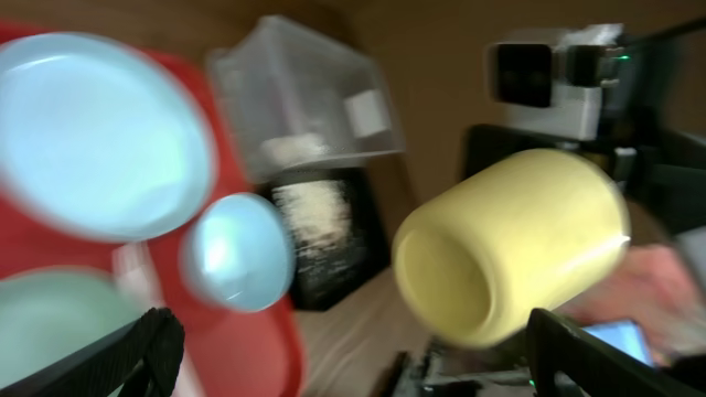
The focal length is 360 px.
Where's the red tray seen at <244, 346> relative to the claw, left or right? left
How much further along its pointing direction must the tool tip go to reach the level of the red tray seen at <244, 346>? 7.8 in
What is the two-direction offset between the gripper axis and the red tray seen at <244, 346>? left 4.5 in, down 9.2 in
